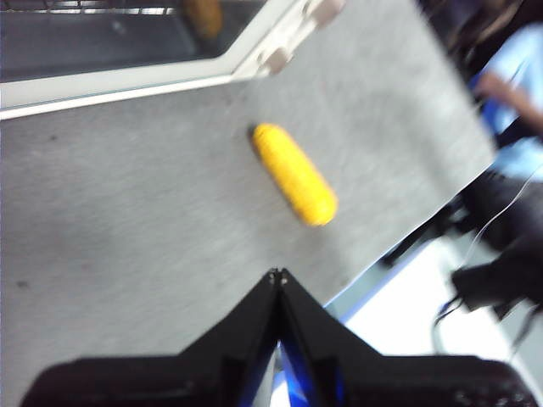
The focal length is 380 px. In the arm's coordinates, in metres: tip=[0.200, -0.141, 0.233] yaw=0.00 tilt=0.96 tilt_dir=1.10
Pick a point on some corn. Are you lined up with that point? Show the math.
Corn: pixel (311, 198)
Going straight down, the gripper lands at: (117, 355)
Error right in the image ≈ 0.172 m
Error up in the image ≈ 0.169 m
Image right, in the arm's axes = (cos(yaw), sin(yaw)) = (cos(0.00), sin(0.00)) = (1.000, 0.000)
Image up, in the arm's axes = (-sin(yaw), cos(yaw)) = (0.000, 1.000)
Move = error right × image right + error up × image up = 0.172 × (1.000, 0.000) + 0.169 × (0.000, 1.000) = (0.172, 0.169) m
New position = tip + move = (0.200, -0.141) + (0.172, 0.169) = (0.372, 0.028) m
Length of the move = √(0.172² + 0.169²) = 0.241 m
Lined up (within 0.02 m)? 0.241 ≥ 0.02, so no
